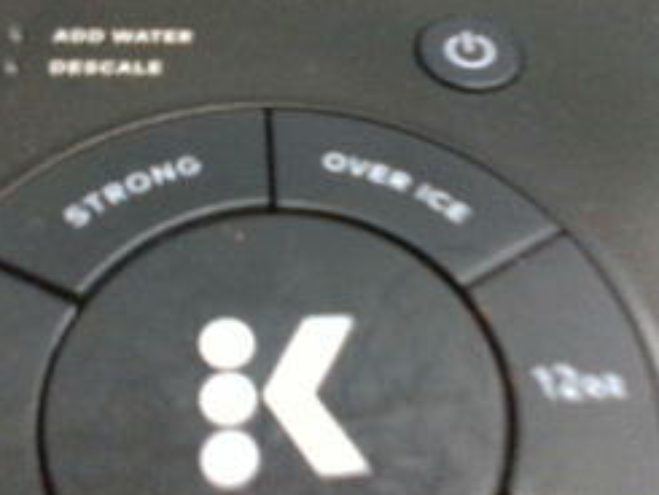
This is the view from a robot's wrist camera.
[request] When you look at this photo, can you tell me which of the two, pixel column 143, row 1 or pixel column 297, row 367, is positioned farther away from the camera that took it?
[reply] pixel column 143, row 1
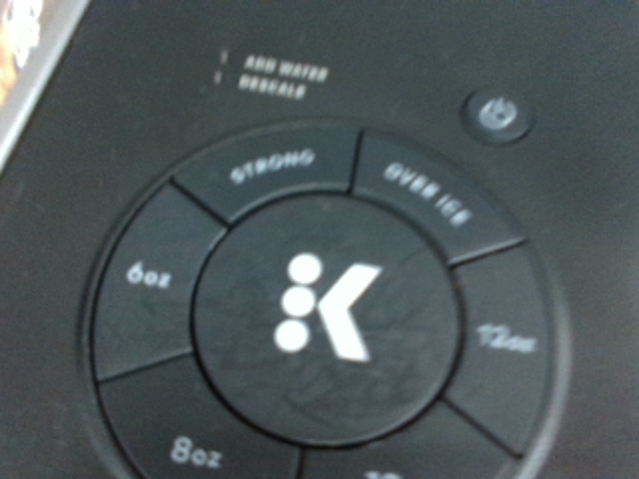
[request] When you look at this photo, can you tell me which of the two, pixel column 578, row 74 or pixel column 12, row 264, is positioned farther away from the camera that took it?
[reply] pixel column 578, row 74
